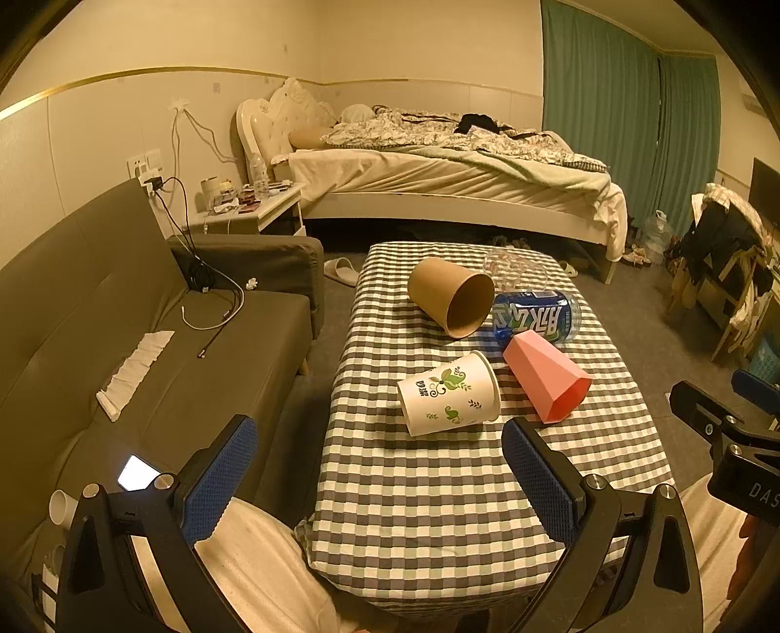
1. Rotate this image 180 degrees: would the brown paper cup at x=442, y=293 then appear lower than the white printed cup at x=456, y=394?
yes
2. Hit the blue-labelled bottle at x=551, y=313 from its right side, as seen in the image: would it move toward the picture's middle?
yes
